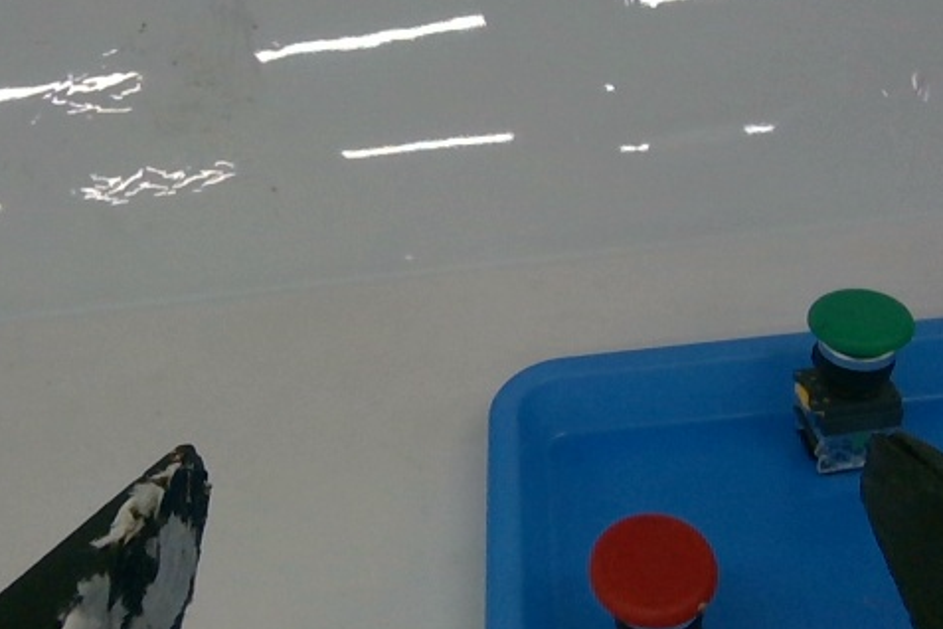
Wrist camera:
To crop this photo so the red button at (653, 566) is cut out but the green button at (862, 325) stays in, which side should be trimmed: right or left?

left

If the camera had to face the green button at (862, 325) squarely, which way would it rotate, left or right?

right

If the camera pans steadily, which direction, left or right, keeps the shallow blue tray at (679, 430) in view the longest?

right

Rotate this image 180 degrees: would the red button at (653, 566) then appear higher than the green button at (862, 325)?

yes

Which vertical edge of the picture, right or left, is nearest to the red button at (653, 566)?

right

